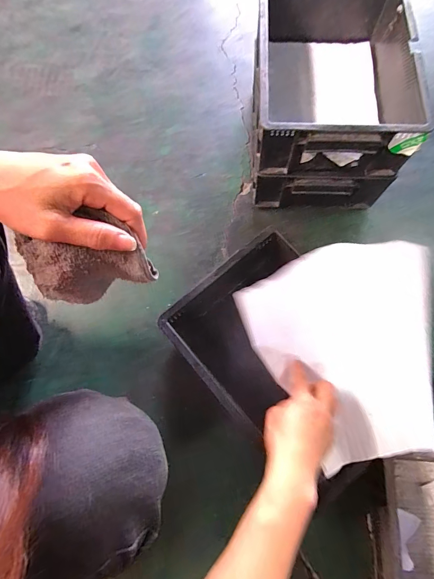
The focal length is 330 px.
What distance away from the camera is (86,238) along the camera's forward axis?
0.784ft

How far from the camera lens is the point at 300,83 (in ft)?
1.99

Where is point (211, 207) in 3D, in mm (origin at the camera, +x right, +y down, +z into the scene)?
(-11, -172, 686)

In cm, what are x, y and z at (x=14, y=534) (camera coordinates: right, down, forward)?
(-11.3, 13.6, 18.8)

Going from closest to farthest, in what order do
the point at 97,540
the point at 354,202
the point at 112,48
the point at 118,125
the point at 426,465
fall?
1. the point at 97,540
2. the point at 426,465
3. the point at 354,202
4. the point at 118,125
5. the point at 112,48

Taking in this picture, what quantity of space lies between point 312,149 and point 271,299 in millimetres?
261

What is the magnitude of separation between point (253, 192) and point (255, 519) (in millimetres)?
565

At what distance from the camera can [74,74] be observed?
0.81 m

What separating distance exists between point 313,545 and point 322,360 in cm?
31.0

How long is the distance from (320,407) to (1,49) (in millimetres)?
1139

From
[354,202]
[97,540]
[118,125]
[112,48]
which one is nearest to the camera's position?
[97,540]

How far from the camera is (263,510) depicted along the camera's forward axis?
0.983 feet

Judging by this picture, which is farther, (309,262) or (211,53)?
(211,53)

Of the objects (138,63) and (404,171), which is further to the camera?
(138,63)

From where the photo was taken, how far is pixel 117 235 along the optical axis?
0.24m

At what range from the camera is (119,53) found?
83.0 cm

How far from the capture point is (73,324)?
63.0cm

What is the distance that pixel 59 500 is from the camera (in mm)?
209

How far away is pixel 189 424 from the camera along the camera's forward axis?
1.827ft

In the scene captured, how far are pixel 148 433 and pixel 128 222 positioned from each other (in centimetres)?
16.8

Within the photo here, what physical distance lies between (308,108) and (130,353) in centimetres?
56.0

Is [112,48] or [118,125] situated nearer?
[118,125]

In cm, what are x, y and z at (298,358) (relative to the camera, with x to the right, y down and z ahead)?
(11.2, 9.3, 44.8)
